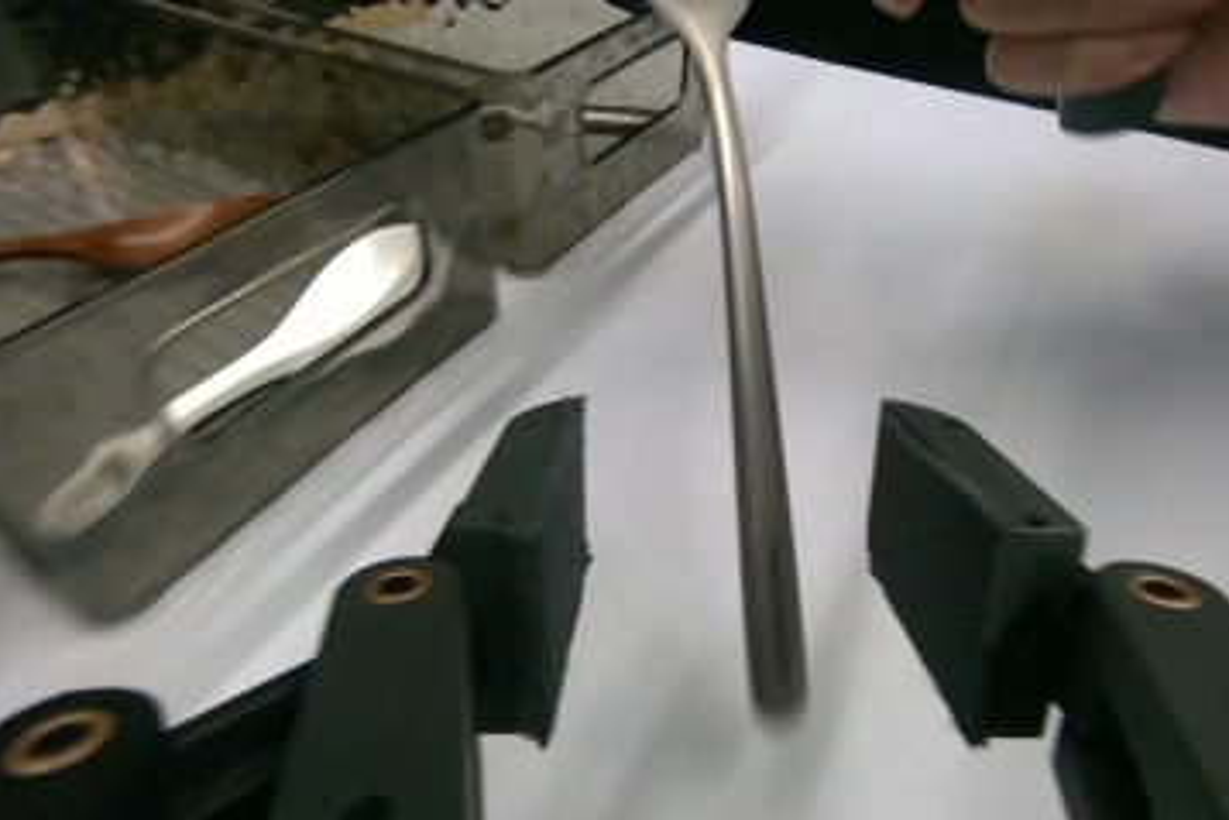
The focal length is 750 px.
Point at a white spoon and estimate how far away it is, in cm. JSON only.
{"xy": [369, 276], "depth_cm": 20.0}
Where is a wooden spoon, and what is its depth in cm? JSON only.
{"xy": [128, 245], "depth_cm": 25.7}
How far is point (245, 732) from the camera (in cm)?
6.2
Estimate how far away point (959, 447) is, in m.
0.086
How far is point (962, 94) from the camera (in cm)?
44.2
